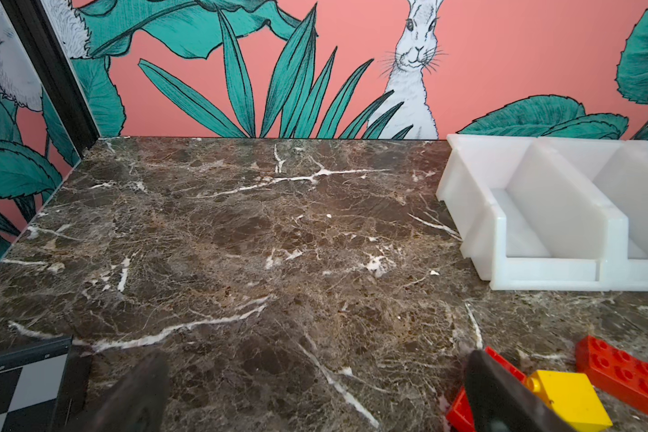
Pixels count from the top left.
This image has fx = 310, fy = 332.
Question: How far ahead along the tool axis is the long red studded plastic brick at (626,376) from the TCP?
A: 9.7 centimetres
B: 4.7 centimetres
Answer: A: 9.7 centimetres

Question: How far ahead along the tool axis is the yellow brick at (565,390) from the TCP?
A: 12.1 centimetres
B: 18.3 centimetres
C: 27.5 centimetres
D: 8.1 centimetres
Answer: D: 8.1 centimetres

Question: In this camera frame, is the yellow brick at (565,390) above or below where the gripper is pointing, i.e. should it move up or down?
A: down
B: up
Answer: A: down

Question: how far to strafe and how far to raise or lower to aim at the long red studded plastic brick at (626,376)
A: right by 25.6 centimetres; up by 15.0 centimetres
B: right by 25.6 centimetres; down by 15.0 centimetres
C: left by 25.6 centimetres; up by 15.0 centimetres
D: left by 25.6 centimetres; down by 15.0 centimetres
Answer: B: right by 25.6 centimetres; down by 15.0 centimetres

Question: In which direction and by how much should the end effector translate sideways to align with the yellow brick at (565,390)?
A: right by 19.0 centimetres
B: left by 19.0 centimetres
Answer: A: right by 19.0 centimetres

